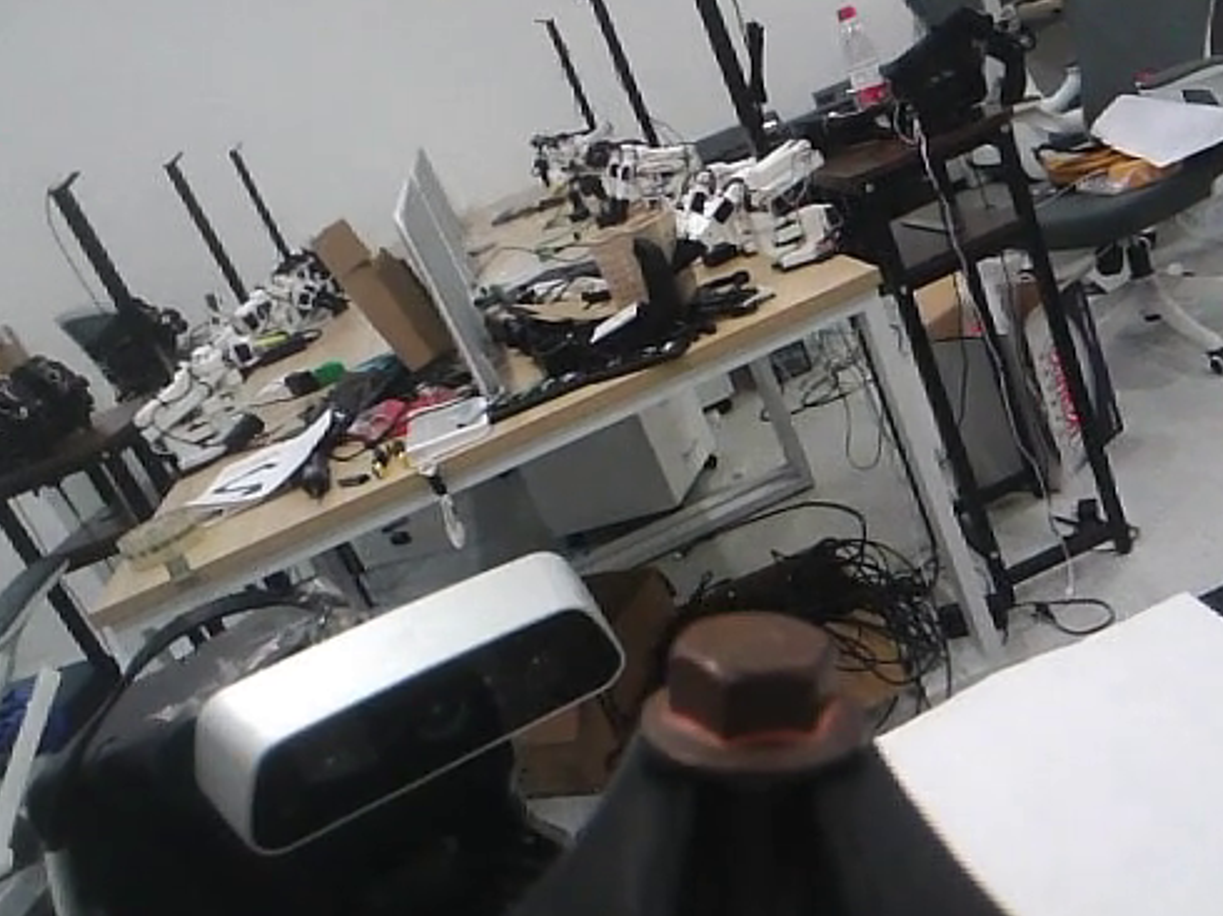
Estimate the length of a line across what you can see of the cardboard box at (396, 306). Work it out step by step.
True span ≈ 27.5 cm
Edges: (335, 225), (435, 359)
Span in the image = √((435 − 335)² + (359 − 225)²) = 167 px
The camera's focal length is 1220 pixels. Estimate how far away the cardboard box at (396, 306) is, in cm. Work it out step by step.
Depth = focal length × true span ÷ span in the image = 1220 × 27.5 ÷ 167 = 200.9 cm
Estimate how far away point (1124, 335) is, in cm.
315.5
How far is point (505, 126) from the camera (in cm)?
423.6
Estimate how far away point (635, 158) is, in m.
3.01
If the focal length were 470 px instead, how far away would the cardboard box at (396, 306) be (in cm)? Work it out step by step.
Depth = focal length × true span ÷ span in the image = 470 × 27.5 ÷ 167 = 77.4 cm
